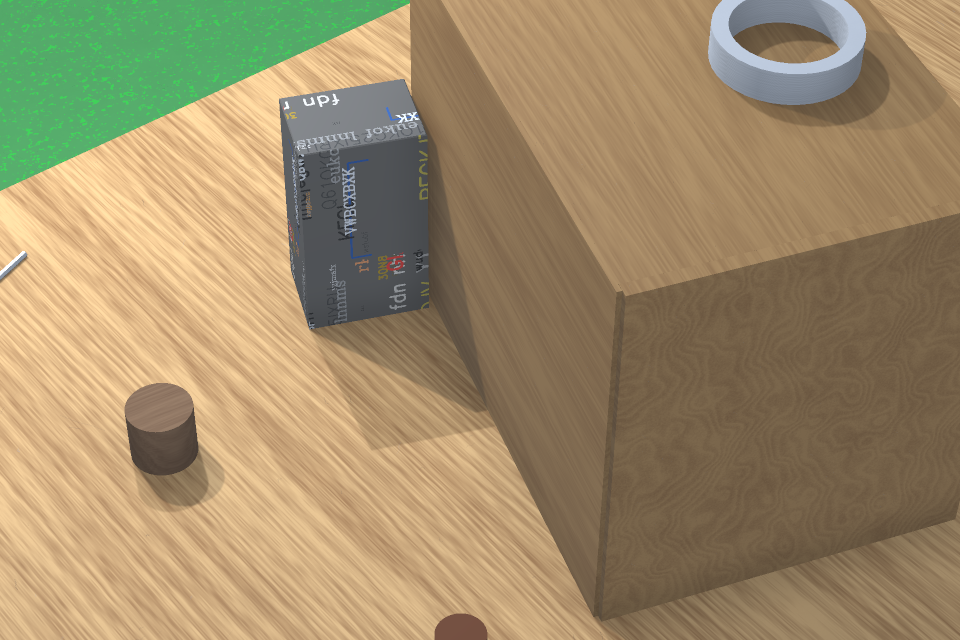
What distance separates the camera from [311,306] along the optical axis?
1.612 m

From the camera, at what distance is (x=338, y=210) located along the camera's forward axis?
61.21 inches

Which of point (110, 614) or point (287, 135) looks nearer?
point (110, 614)

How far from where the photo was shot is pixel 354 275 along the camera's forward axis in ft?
5.256

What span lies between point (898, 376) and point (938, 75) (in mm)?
566

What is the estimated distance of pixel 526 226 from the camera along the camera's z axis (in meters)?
1.369

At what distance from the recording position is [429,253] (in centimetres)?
162.5

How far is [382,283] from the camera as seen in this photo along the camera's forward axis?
161.5cm

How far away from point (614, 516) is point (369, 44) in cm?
66.3

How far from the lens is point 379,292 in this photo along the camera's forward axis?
1621 mm

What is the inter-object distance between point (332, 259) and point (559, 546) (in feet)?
0.917

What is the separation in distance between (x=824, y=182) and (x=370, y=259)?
413mm

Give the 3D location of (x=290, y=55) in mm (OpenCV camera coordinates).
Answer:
(-292, -408, 3346)

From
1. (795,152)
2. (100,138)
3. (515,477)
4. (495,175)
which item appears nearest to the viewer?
(795,152)

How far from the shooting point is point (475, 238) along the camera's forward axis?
149.1 centimetres

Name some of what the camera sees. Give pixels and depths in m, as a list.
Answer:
- box [356, 202]: 1.554 m

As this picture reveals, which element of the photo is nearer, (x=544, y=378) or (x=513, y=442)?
(x=544, y=378)

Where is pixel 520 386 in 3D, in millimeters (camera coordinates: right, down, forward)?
(27, 45, 1471)
